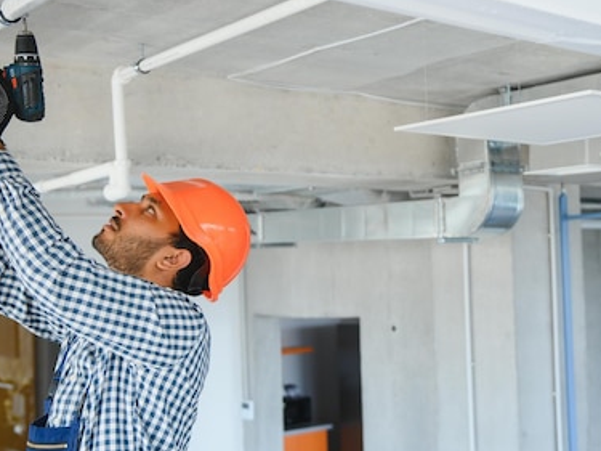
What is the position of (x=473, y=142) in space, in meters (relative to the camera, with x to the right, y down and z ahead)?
(0.90, -0.43, 4.89)

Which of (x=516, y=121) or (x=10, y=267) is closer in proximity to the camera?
(x=10, y=267)

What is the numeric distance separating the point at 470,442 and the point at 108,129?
2.91 m

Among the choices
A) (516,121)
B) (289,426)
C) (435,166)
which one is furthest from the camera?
(289,426)

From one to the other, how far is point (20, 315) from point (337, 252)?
4879 mm

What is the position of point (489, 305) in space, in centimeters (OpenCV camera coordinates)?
(111, 47, 551)

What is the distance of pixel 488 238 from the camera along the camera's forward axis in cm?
551

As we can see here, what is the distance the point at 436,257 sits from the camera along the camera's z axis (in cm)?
583

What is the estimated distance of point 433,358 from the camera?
6.02 m

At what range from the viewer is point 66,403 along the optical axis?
6.11 ft

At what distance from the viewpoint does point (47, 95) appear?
12.8ft

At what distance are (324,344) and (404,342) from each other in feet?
13.0

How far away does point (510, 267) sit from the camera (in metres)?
5.39

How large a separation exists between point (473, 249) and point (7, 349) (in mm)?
6064

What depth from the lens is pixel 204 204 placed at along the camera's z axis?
2.00 meters

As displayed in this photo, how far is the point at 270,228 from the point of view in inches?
247

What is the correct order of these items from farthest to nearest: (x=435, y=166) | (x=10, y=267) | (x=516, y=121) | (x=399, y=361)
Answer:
(x=399, y=361)
(x=435, y=166)
(x=516, y=121)
(x=10, y=267)

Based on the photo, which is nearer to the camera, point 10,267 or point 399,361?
point 10,267

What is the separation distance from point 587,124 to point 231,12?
1.26 metres

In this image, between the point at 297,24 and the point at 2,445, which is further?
the point at 2,445

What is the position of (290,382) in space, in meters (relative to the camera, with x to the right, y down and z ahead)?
(-0.10, 1.63, 9.84)

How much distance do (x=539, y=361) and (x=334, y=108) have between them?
2.05 m

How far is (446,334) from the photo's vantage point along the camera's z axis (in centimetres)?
576
